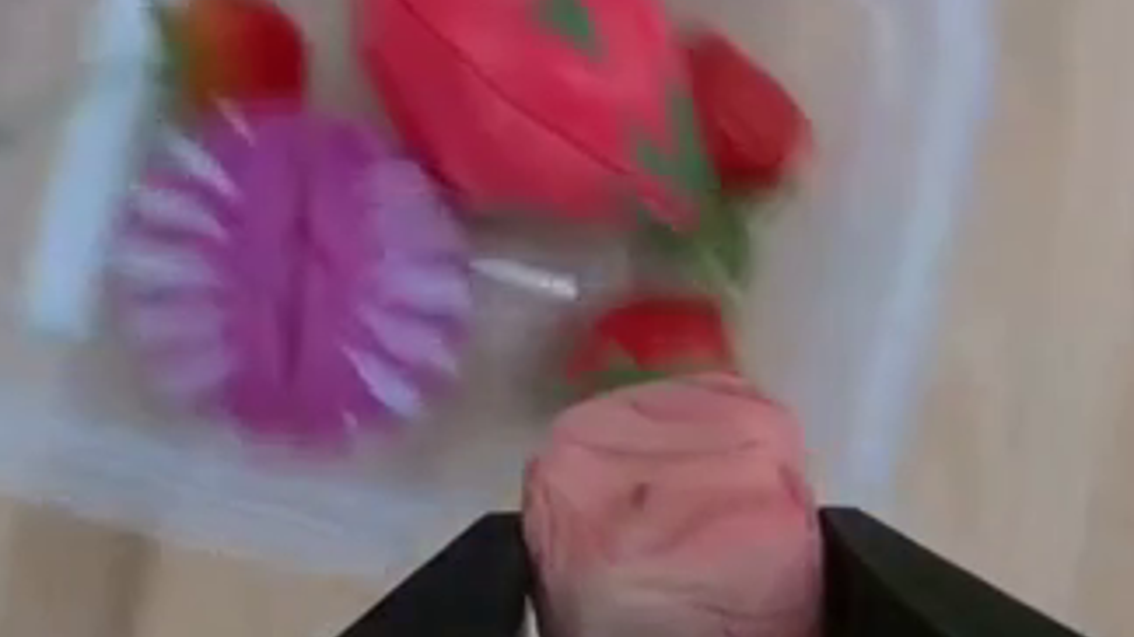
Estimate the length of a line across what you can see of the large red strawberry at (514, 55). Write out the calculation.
Real size ~ 4.7 cm
Opposite edges: (366, 61), (677, 50)
Size in the image = sqrt((677 - 366)**2 + (61 - 50)**2) = 311 px
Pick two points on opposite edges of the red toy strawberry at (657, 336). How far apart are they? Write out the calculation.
Real size ~ 2.7 cm
Opposite edges: (572, 352), (723, 325)
Size in the image = sqrt((723 - 572)**2 + (352 - 325)**2) = 153 px
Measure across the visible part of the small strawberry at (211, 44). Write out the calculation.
Real size ~ 2.1 cm
Opposite edges: (164, 55), (294, 26)
Size in the image = sqrt((294 - 164)**2 + (55 - 26)**2) = 133 px
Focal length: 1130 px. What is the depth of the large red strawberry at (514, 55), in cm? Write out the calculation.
Distance = focal length * real size / size in the image = 1130 * 4.7 / 311 = 17.1 cm
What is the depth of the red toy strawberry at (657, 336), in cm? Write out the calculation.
Distance = focal length * real size / size in the image = 1130 * 2.7 / 153 = 19.9 cm
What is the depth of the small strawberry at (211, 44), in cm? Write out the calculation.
Distance = focal length * real size / size in the image = 1130 * 2.1 / 133 = 17.8 cm
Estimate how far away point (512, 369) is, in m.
0.216
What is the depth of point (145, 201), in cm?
16.8
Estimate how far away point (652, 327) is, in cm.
19.2
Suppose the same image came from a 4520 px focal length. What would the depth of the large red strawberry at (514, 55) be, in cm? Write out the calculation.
Distance = focal length * real size / size in the image = 4520 * 4.7 / 311 = 68.3 cm
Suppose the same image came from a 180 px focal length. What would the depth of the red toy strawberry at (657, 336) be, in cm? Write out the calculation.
Distance = focal length * real size / size in the image = 180 * 2.7 / 153 = 3.2 cm
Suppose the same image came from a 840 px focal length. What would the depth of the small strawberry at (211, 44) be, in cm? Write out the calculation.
Distance = focal length * real size / size in the image = 840 * 2.1 / 133 = 13.3 cm
